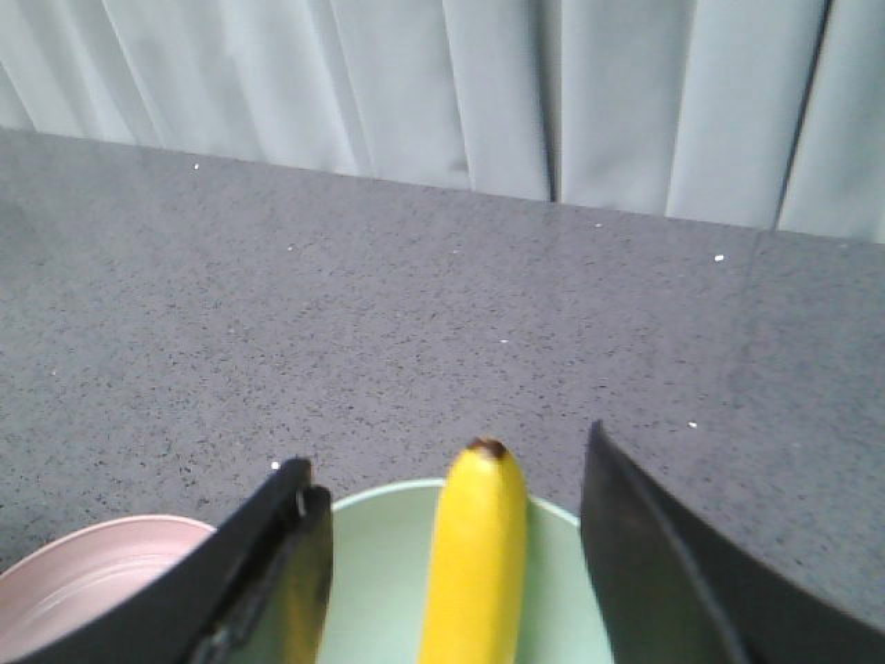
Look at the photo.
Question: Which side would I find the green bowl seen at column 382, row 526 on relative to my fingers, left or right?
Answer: Left, that's it.

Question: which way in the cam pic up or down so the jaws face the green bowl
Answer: That's a move down.

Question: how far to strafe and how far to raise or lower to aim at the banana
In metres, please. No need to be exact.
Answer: Move 0.01 m to the right and 0.06 m down to align with the banana.

